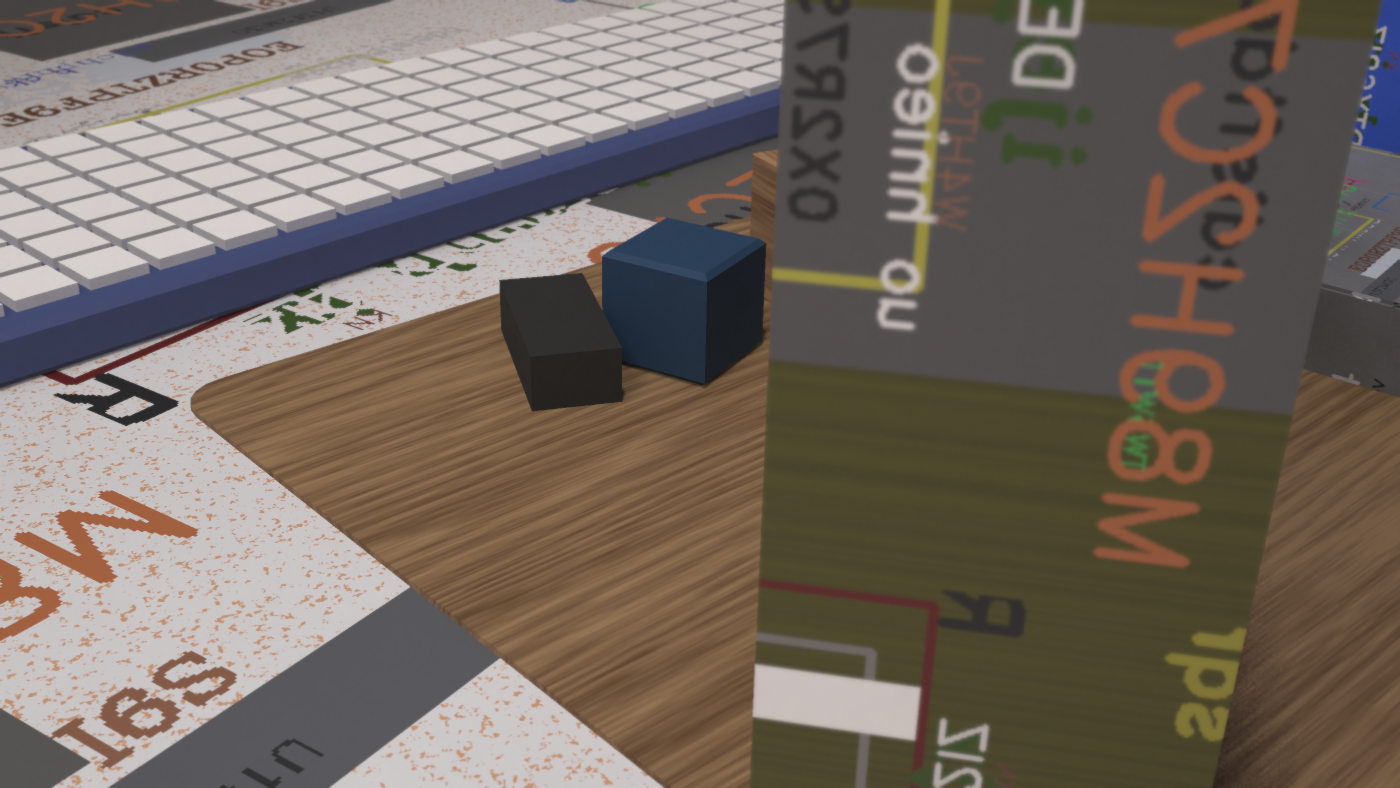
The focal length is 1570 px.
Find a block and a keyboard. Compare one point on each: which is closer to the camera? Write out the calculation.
Block: pixel (685, 298), depth ≈ 36.8 cm
Keyboard: pixel (361, 170), depth ≈ 46.5 cm
Depths: 36.8 < 46.5
Closer: block
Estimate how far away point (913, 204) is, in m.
0.165
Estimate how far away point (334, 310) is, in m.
0.416
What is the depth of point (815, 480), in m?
0.182
